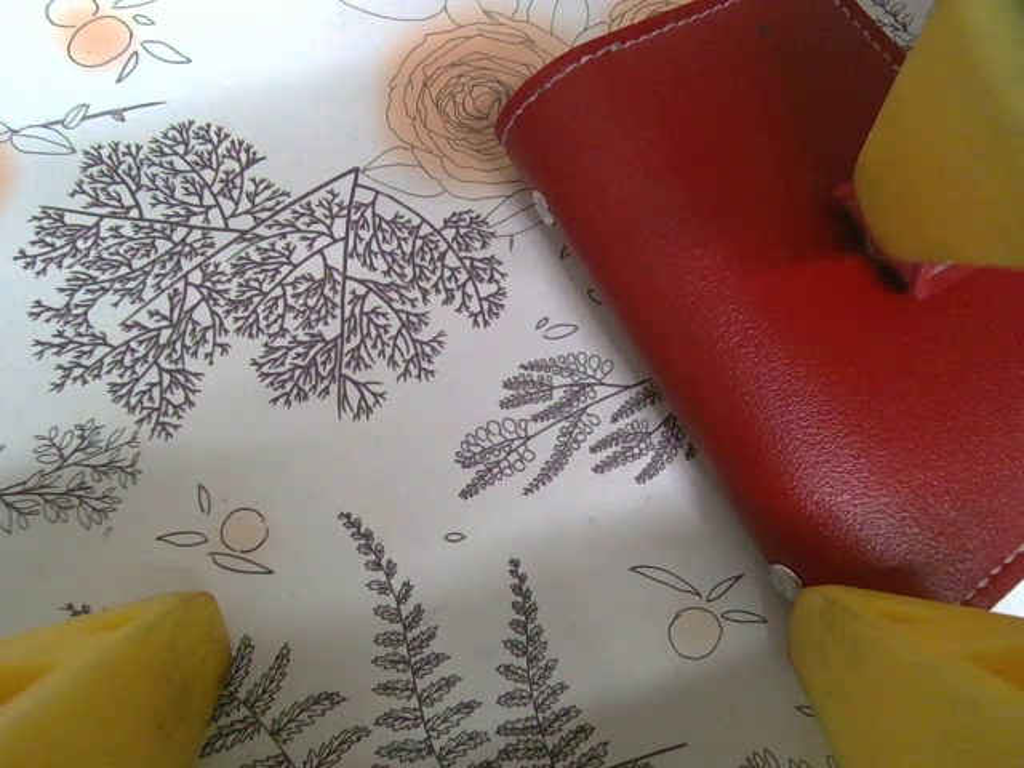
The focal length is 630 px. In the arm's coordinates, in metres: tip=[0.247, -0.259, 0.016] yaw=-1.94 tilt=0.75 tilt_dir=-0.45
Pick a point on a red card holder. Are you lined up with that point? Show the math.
Red card holder: pixel (688, 144)
Where the gripper would land if lowered vertically: (527, 611)
Error right in the image ≈ 0.027 m
Error up in the image ≈ 0.072 m
Image right, in the arm's axes = (cos(yaw), sin(yaw)) = (cos(-1.94), sin(-1.94)) = (-0.361, -0.933)
Image up, in the arm's axes = (-sin(yaw), cos(yaw)) = (0.933, -0.361)
Move = error right × image right + error up × image up = 0.027 × (-0.361, -0.933) + 0.072 × (0.933, -0.361) = (0.057, -0.051) m
Target = tip + move = (0.247, -0.259) + (0.057, -0.051) = (0.304, -0.310) m
Length of the move = √(0.057² + (-0.051)²) = 0.076 m
Lined up (within 0.02 m)? 0.076 ≥ 0.02, so no
